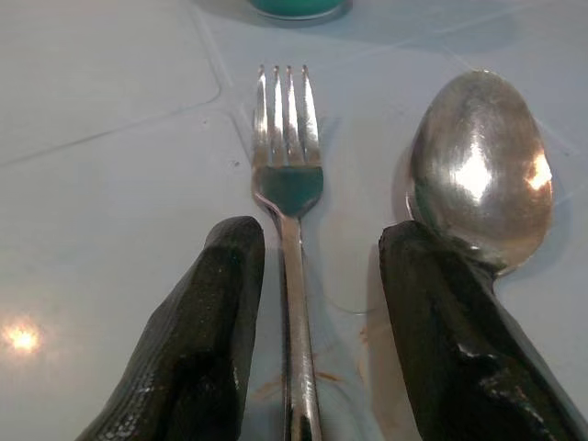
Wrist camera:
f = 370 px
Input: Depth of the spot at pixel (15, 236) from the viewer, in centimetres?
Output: 11.1
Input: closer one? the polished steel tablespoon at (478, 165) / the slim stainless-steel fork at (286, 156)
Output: polished steel tablespoon
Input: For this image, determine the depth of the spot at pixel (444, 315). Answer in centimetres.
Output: 6.6
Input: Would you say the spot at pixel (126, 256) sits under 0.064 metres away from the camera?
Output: no
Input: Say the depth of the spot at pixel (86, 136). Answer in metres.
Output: 0.131
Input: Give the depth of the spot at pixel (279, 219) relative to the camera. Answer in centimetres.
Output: 11.0
